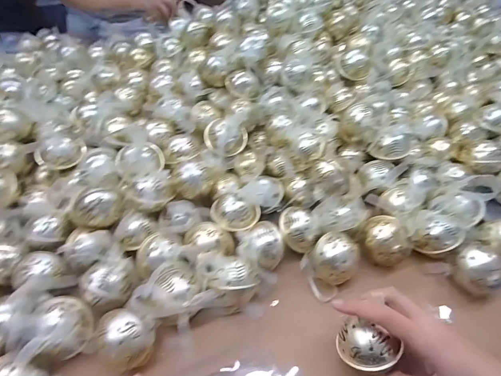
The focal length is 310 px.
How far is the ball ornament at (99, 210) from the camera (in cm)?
38.8
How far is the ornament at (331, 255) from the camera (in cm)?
37.5
